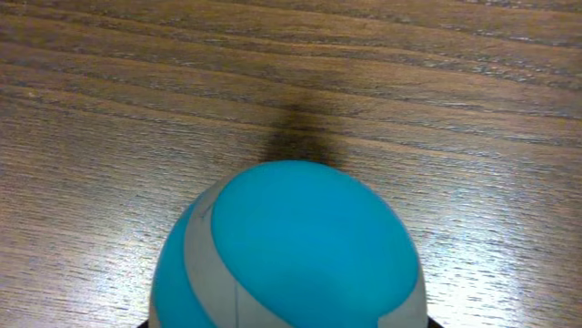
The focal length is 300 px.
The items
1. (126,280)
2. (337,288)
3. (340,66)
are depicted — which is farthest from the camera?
(126,280)

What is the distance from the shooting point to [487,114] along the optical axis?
0.266 feet

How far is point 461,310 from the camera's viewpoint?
10.0 cm

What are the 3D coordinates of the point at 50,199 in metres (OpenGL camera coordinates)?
(-0.086, -0.012, -0.104)

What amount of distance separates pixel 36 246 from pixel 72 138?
4.9 cm

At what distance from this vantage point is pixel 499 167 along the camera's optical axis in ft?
0.279

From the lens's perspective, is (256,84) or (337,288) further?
(256,84)

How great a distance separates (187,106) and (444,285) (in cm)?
10.1

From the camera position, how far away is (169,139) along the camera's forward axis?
9.3 cm

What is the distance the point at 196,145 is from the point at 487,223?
9.3 centimetres

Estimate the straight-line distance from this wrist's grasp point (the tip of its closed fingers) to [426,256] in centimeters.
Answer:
4.5

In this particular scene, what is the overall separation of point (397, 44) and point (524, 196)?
0.059 m

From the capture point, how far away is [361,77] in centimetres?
8.2

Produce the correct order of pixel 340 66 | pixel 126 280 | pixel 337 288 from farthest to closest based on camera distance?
pixel 126 280, pixel 340 66, pixel 337 288

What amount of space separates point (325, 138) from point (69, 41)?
8.1 centimetres

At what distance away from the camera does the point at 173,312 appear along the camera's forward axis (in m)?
0.061

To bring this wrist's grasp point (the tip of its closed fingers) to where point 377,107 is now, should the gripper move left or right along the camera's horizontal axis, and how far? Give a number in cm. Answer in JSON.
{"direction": "right", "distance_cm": 2.5}

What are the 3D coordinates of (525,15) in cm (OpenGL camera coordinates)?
(5.9, 3.8, -7.4)

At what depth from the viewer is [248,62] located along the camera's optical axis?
3.28 inches

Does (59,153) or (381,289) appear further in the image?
(59,153)

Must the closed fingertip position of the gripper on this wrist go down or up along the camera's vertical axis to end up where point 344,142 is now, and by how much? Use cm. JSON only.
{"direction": "up", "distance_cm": 4.0}

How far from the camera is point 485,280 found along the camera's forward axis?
9.6 centimetres

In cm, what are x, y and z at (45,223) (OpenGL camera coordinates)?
(-9.1, -2.2, -10.7)

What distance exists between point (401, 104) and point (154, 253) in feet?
0.319

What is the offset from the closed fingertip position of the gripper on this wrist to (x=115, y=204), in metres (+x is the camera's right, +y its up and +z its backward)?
(-0.061, 0.020, -0.006)

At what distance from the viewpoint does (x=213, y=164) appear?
94mm
